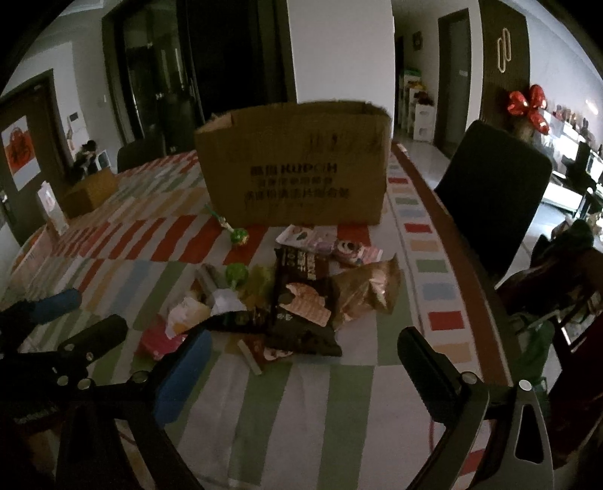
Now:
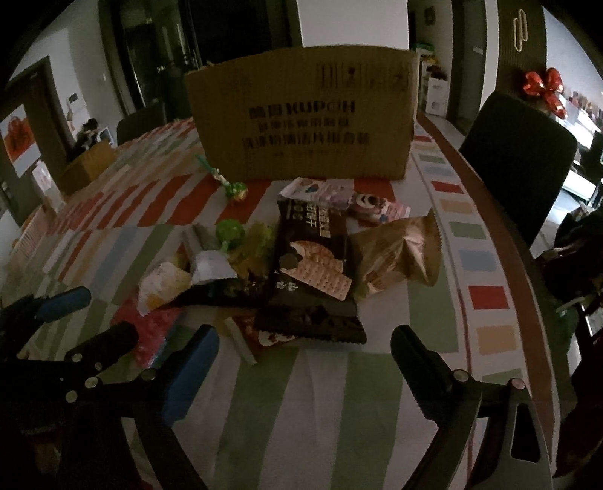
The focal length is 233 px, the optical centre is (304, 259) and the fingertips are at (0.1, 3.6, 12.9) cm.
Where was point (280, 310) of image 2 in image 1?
[279, 334]
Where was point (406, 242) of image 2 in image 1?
[371, 283]
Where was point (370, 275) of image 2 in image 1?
[345, 308]
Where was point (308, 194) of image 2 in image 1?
[299, 241]
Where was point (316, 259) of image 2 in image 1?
[305, 297]
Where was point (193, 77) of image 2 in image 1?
[202, 136]
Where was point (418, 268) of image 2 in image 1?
[379, 302]
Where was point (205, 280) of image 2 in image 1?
[222, 312]
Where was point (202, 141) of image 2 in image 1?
[210, 193]
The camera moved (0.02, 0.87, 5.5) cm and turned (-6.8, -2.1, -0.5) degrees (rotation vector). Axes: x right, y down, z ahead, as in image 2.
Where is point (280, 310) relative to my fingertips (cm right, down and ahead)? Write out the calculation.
Match in image 1: (279, 334)
Lens distortion: small
Without the rotation = (279, 334) rotated by (6.8, 2.1, 0.5) degrees = (288, 304)
Shift in x = 288 - 280 = 8 px, too small to triangulate
Depth by eye ≈ 12.1 cm
Right of the camera = (x - centre x) · depth / focal length = (280 - 304) · 12.1 / 233 = -1.2 cm
Down from the camera = (y - centre y) · depth / focal length = (310 - 259) · 12.1 / 233 = 2.6 cm
From the fingertips = (right, down, depth) - fingertips = (-1.2, 2.6, 12.1) - (0.1, 3.6, 12.9) = (-1.3, -1.0, -0.8) cm
Would closing now pinch that exact spot? maybe
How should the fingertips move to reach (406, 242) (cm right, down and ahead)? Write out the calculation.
Match in image 1: (371, 283)
Lens distortion: too large to triangulate
Depth by eye ≈ 13.4 cm
Right of the camera ≈ 6.3 cm
Down from the camera ≈ -1.1 cm
From the fingertips = (right, down, depth) - fingertips = (6.3, -1.1, 13.4) - (0.1, 3.6, 12.9) = (6.2, -4.7, 0.5) cm
Would closing now pinch that exact spot? no
